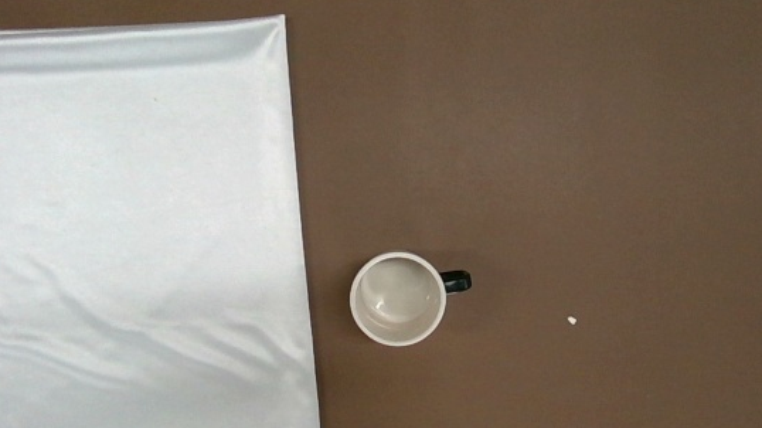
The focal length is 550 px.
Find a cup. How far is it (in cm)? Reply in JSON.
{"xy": [398, 295], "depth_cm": 62.6}
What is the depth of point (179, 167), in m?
0.61
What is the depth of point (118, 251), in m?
0.62
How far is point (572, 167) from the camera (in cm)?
61.3
